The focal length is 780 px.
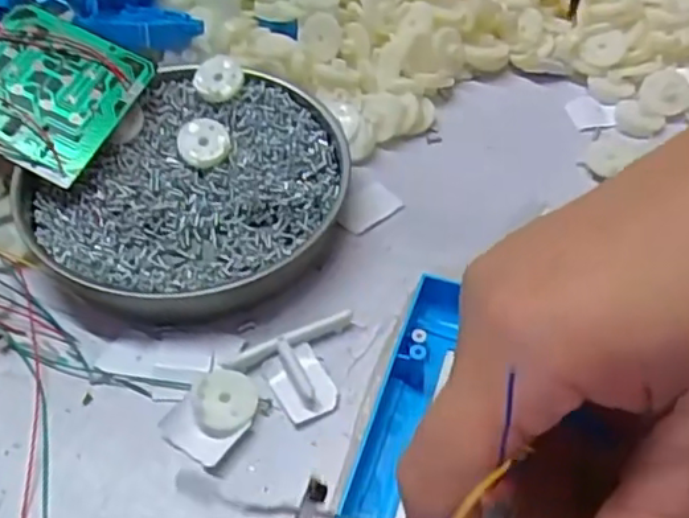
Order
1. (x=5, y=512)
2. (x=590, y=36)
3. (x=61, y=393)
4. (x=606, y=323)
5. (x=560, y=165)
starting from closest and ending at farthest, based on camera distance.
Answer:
(x=606, y=323)
(x=5, y=512)
(x=61, y=393)
(x=560, y=165)
(x=590, y=36)

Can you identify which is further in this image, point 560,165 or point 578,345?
point 560,165

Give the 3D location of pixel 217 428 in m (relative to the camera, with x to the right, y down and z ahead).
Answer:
(-0.044, 0.058, 0.267)

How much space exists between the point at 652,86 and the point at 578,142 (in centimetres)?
4.6

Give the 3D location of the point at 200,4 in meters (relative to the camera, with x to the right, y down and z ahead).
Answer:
(-0.075, -0.132, 0.403)

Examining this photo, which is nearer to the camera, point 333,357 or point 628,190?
point 628,190

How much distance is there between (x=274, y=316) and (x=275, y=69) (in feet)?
0.414

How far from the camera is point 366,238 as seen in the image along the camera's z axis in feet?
1.084

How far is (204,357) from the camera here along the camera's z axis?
0.941 feet

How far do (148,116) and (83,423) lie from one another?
148 mm

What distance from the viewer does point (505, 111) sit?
38.3cm

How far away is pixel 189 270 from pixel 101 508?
0.324ft

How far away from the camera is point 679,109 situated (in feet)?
1.212

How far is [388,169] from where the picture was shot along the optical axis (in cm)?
35.6

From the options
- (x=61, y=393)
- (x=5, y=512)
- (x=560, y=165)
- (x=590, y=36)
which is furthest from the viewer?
(x=590, y=36)

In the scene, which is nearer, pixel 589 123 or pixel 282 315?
pixel 282 315

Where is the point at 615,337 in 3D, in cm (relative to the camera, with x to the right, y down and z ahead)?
(5.4, 1.6, 15.5)

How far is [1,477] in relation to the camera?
0.262m

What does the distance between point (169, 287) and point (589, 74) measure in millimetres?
232

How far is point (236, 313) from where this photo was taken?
0.997 feet

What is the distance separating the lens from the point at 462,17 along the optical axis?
0.388 metres

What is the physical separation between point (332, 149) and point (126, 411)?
13.9cm

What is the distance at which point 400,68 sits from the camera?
0.375 metres
